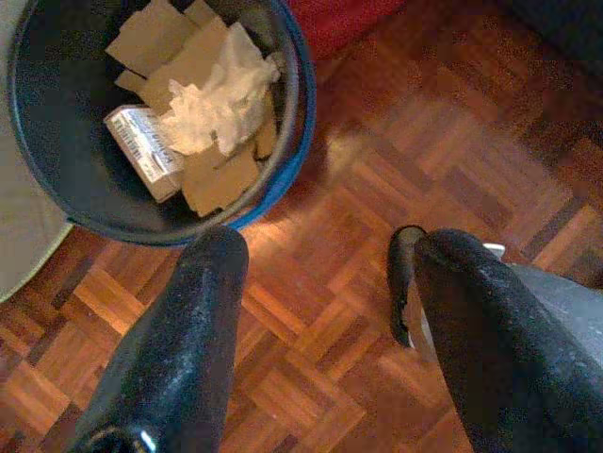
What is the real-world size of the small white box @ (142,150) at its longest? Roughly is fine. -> 5 inches.
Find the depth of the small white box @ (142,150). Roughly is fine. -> 18 inches.
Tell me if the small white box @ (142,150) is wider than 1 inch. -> Yes.
